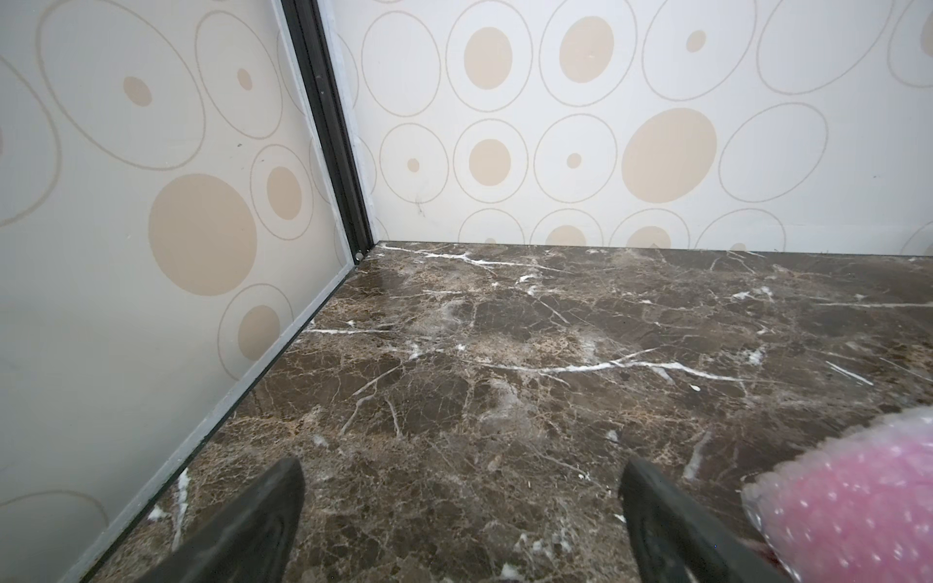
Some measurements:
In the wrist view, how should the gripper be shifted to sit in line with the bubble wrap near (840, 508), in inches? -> 5.5 inches to the right, 1.3 inches down.
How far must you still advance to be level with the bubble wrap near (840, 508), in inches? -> 0.4 inches.
